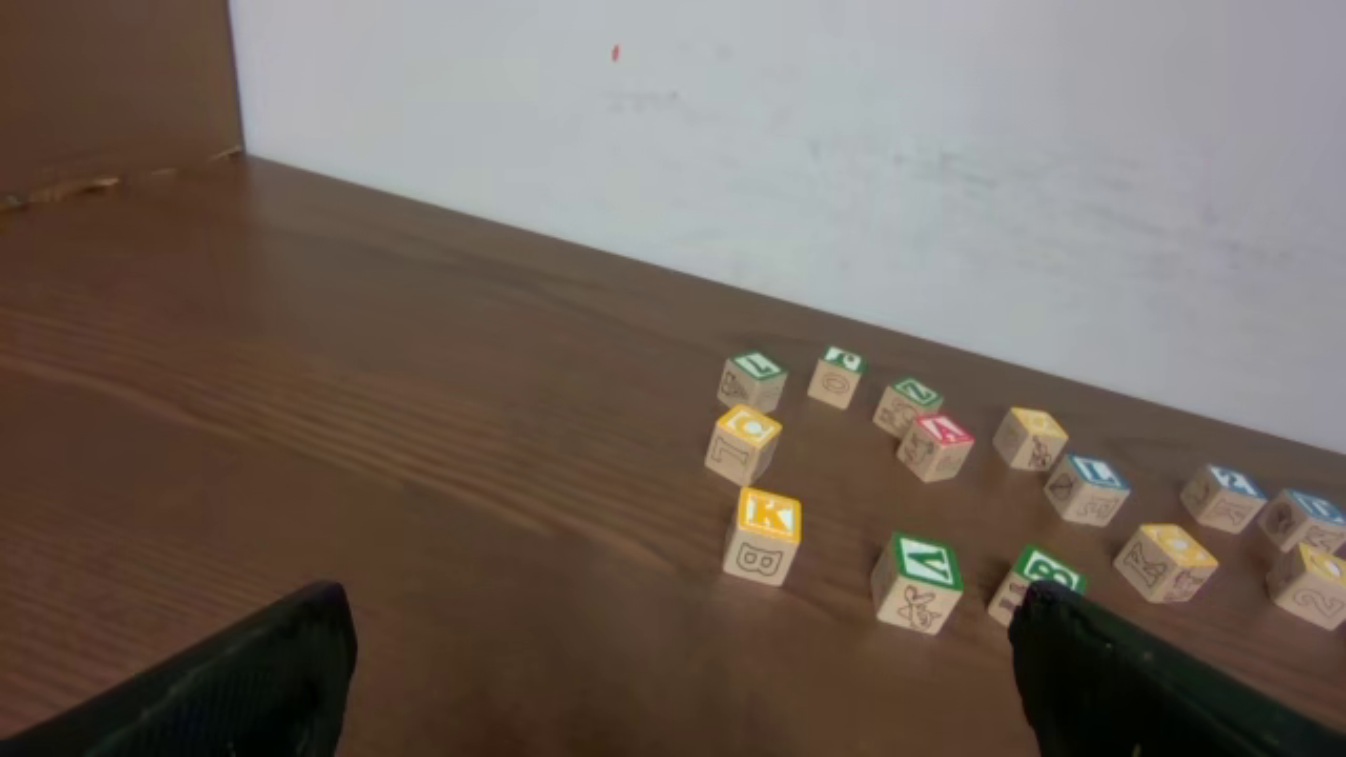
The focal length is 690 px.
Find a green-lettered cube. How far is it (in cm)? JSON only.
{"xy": [909, 400], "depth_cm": 44.7}
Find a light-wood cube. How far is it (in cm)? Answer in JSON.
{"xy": [1166, 564], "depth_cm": 36.1}
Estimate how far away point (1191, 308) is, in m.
0.558
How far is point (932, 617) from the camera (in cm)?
31.4
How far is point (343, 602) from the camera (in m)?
0.097
